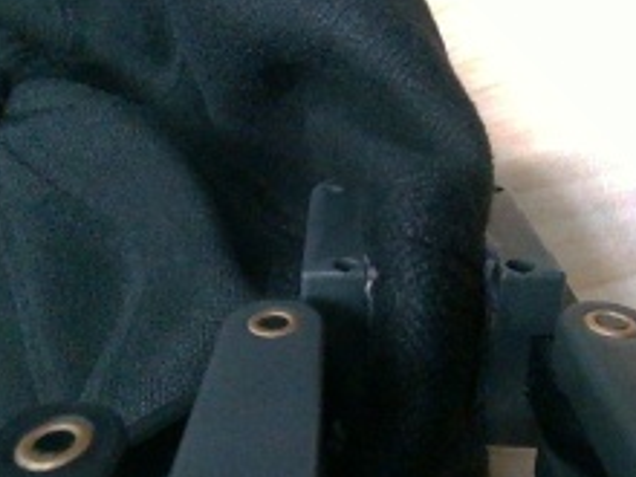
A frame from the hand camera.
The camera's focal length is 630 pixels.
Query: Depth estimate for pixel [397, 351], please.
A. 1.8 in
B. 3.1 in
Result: B
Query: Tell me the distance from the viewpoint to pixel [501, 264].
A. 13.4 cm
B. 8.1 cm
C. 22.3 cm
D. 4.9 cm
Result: B
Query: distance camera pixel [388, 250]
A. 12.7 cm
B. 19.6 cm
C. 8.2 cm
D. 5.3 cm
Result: C
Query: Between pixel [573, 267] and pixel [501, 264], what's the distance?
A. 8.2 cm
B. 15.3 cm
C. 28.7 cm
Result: A
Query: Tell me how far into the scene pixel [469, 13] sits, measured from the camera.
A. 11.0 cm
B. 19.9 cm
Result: B
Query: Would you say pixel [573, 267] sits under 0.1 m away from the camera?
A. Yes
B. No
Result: B
